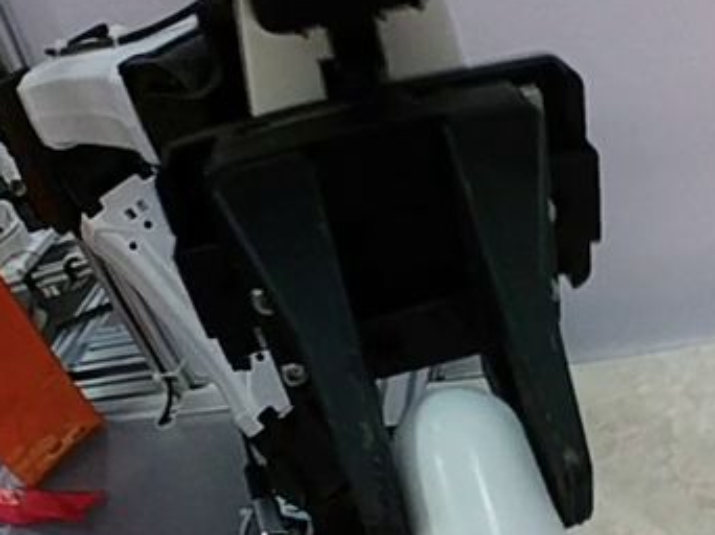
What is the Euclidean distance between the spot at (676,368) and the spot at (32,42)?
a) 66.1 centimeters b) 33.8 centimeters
a
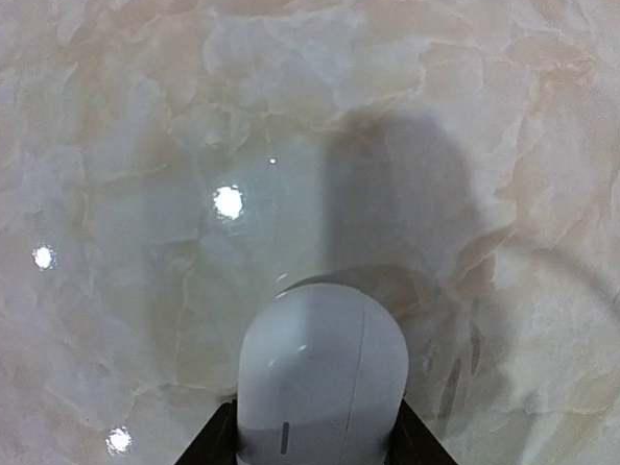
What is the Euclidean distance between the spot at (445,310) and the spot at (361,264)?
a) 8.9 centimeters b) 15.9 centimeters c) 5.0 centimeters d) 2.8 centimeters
d
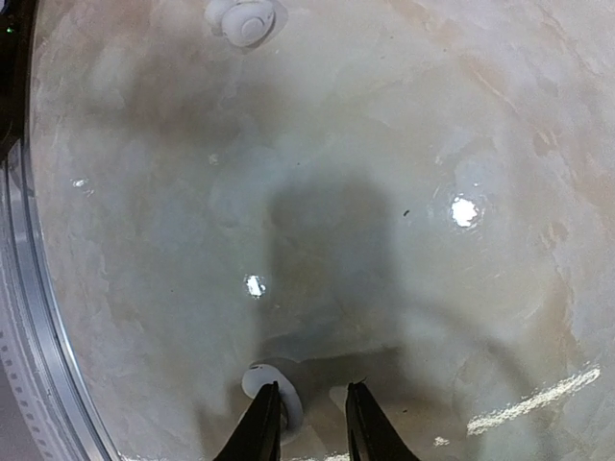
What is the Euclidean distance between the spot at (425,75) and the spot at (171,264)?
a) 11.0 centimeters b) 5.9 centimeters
a
